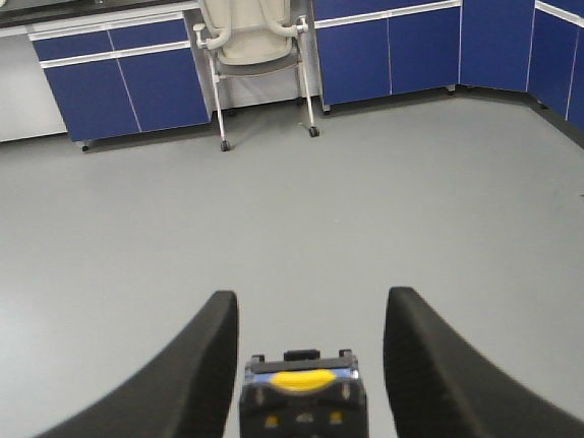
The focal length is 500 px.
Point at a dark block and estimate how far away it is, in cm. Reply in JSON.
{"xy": [302, 397], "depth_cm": 11.3}
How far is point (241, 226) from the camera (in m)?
2.032
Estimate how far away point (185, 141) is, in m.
2.878
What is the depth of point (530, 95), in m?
2.792
